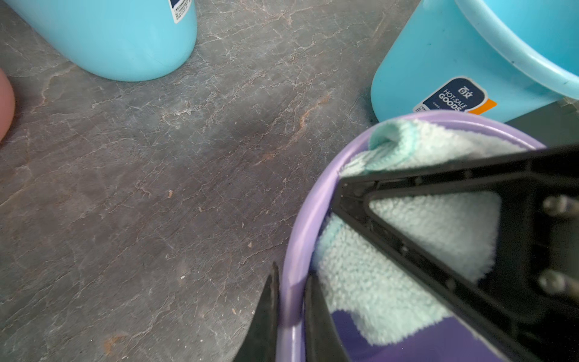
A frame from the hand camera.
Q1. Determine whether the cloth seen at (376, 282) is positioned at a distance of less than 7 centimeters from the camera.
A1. no

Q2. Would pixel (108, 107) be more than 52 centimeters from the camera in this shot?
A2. no

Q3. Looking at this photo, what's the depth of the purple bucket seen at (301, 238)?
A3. approximately 8.3 centimeters

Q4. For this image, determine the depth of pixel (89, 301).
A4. approximately 19.7 centimeters

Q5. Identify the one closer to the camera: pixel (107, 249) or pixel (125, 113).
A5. pixel (107, 249)

